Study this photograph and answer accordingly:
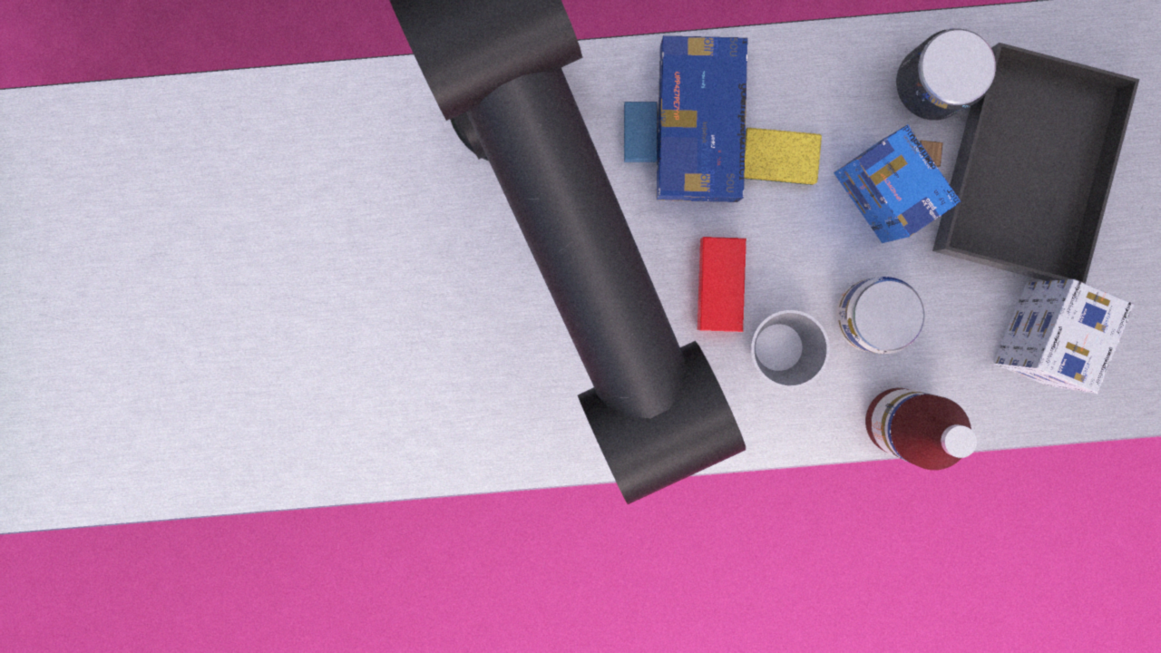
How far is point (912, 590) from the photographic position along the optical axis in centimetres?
244.7

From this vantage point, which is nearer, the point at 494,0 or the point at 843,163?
the point at 494,0

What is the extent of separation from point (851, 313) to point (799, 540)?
0.785 metres

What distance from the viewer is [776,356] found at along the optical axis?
182.8 centimetres

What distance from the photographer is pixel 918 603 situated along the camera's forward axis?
244.7 centimetres

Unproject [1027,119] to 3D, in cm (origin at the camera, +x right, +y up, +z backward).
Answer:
(50.5, 23.4, -182.7)

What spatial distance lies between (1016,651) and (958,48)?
1110mm

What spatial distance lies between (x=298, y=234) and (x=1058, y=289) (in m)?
0.834

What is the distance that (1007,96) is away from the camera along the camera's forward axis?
182.7 cm

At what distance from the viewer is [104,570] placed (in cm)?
244.8

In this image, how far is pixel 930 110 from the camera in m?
1.765

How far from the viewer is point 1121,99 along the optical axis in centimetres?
180.1

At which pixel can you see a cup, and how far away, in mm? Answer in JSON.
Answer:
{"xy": [790, 349], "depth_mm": 1828}

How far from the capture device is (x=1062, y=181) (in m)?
1.828

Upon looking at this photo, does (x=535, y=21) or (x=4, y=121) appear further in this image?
(x=4, y=121)

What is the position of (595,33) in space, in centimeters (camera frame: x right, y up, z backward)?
(2.3, 44.3, -244.2)

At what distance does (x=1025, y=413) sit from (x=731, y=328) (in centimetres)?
35.4

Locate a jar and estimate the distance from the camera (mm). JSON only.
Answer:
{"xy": [946, 73], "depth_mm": 1708}

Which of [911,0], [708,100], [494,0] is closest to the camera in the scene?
[494,0]
